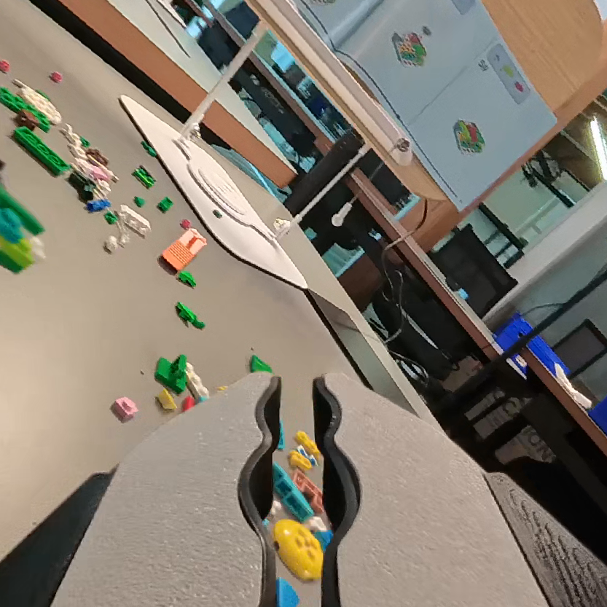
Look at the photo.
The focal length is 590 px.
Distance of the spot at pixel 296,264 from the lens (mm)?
~710 millimeters
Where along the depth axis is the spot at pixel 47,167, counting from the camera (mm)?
~367 millimeters
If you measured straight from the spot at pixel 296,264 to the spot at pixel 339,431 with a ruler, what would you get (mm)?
~613 millimeters
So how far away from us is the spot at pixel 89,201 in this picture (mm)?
~372 millimeters
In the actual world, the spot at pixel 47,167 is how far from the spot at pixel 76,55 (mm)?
~300 millimeters
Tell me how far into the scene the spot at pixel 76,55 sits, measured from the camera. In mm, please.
~618 millimeters
